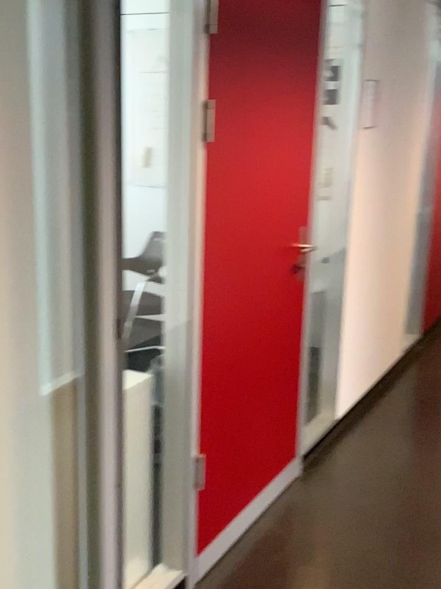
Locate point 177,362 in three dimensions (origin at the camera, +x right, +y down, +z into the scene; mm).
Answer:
(-132, 210, 2455)

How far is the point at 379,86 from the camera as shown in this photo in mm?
3929

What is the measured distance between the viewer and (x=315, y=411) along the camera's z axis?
366 cm

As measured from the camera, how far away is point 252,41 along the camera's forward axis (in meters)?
2.54

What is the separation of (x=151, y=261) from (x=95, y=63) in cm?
53

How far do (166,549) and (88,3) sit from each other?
5.58 ft

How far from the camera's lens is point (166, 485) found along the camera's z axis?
2.53 meters

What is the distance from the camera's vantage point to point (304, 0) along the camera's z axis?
2983 millimetres

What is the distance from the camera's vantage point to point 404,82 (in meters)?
4.53

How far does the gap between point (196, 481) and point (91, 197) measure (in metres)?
1.19

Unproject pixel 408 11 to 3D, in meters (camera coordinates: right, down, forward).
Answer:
(1.06, -1.59, 4.53)

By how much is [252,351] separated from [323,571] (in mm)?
817

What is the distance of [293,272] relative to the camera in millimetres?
3288

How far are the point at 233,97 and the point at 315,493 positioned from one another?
1.74 meters

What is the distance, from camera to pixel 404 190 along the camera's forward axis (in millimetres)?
4602

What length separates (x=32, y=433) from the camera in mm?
1807

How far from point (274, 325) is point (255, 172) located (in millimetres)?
801

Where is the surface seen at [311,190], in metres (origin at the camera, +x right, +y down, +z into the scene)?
(0.40, -0.46, 3.56)
